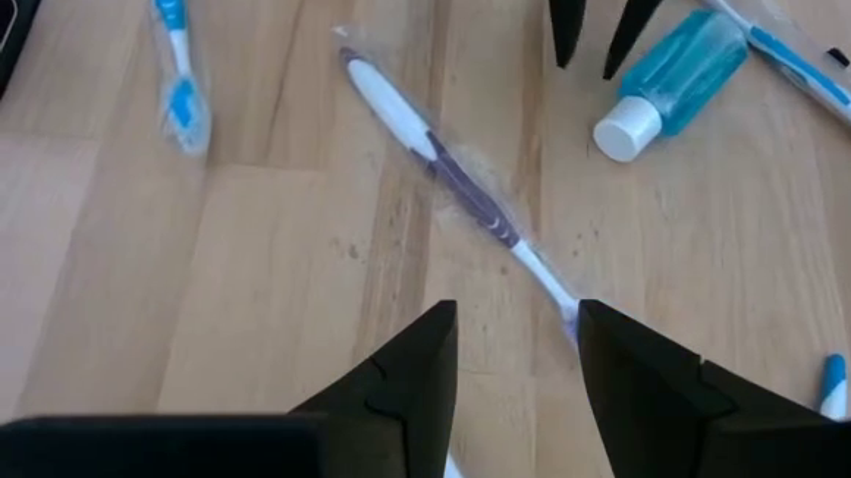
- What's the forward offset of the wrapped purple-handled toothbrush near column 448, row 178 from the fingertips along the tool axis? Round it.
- 11 cm
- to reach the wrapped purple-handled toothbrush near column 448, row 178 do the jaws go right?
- No
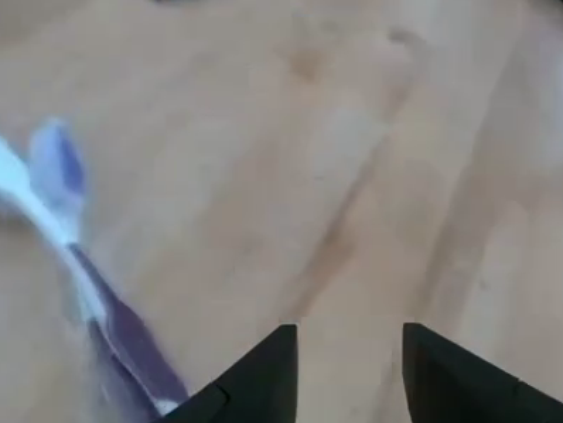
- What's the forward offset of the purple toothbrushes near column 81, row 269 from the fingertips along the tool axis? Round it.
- 4 cm
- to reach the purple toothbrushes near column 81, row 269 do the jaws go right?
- No
